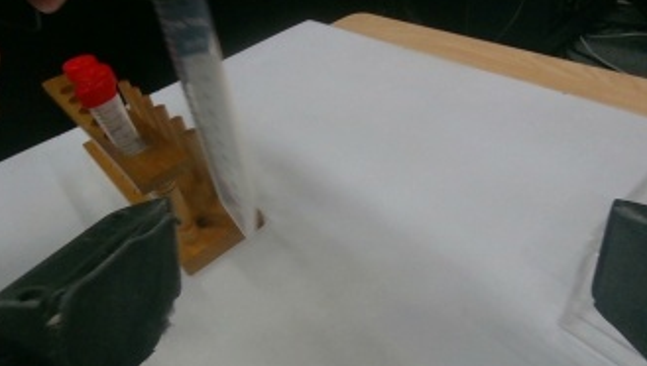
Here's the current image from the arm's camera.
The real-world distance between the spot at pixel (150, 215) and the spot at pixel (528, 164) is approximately 31 cm.
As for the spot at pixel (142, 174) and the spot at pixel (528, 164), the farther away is the spot at pixel (528, 164).
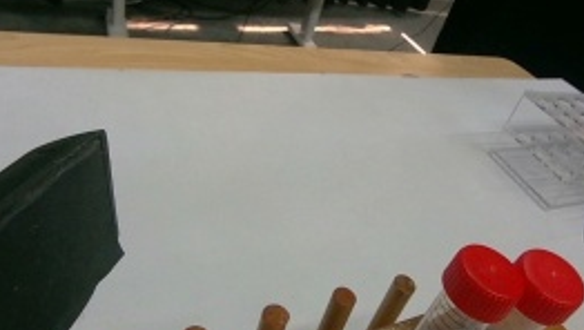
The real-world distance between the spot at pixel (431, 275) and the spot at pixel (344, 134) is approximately 15 cm.
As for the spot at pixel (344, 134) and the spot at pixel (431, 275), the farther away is the spot at pixel (344, 134).
